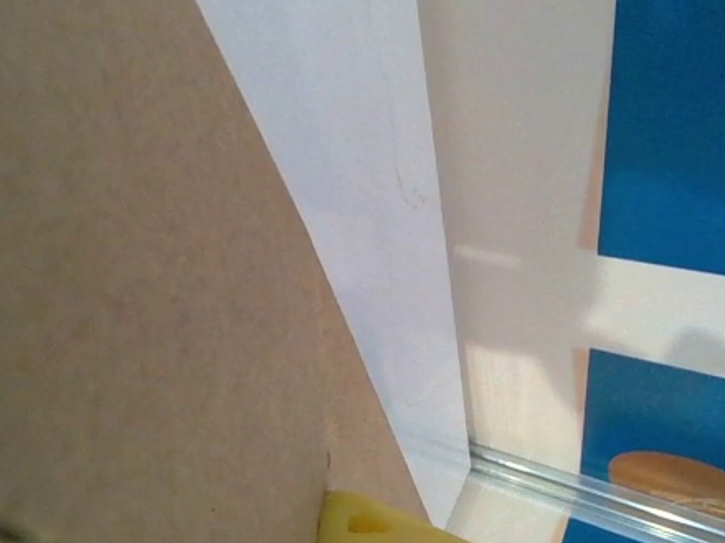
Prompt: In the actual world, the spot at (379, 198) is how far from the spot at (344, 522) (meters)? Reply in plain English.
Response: Taking depth into account, the spot at (379, 198) and the spot at (344, 522) are 0.392 m apart.

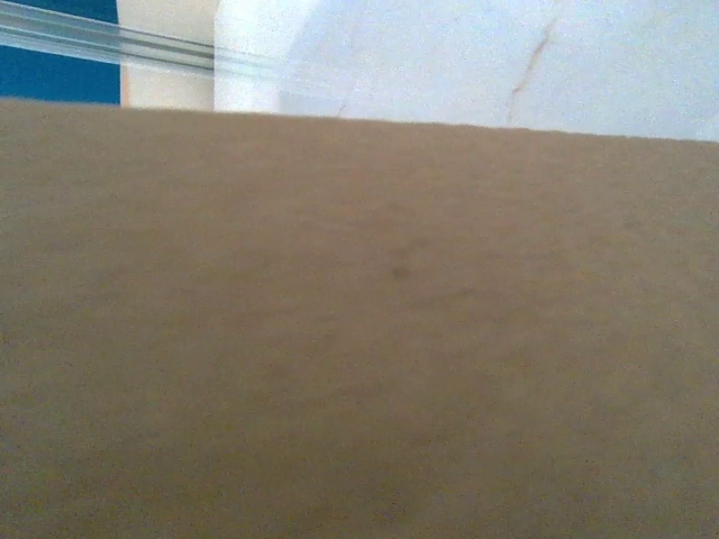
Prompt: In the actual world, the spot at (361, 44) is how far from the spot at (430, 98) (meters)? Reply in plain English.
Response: Taking depth into account, the spot at (361, 44) and the spot at (430, 98) are 0.069 m apart.

